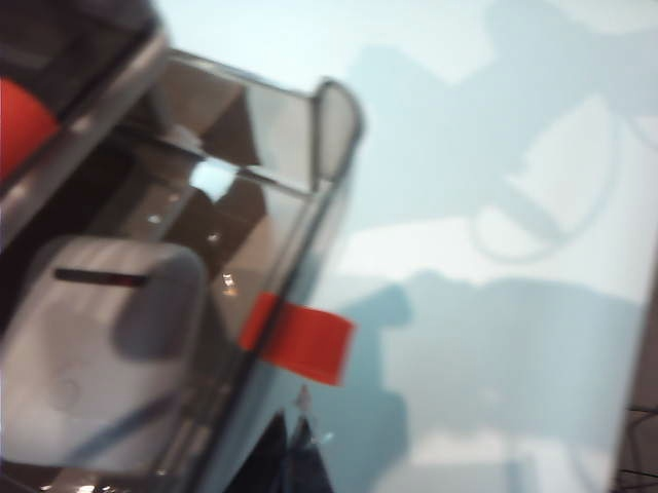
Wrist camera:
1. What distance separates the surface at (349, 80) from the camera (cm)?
32.8 centimeters
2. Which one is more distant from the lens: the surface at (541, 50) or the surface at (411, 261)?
The surface at (541, 50)
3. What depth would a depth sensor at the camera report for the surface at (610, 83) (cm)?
34.0 centimeters
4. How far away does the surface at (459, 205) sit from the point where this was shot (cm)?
27.8 centimeters
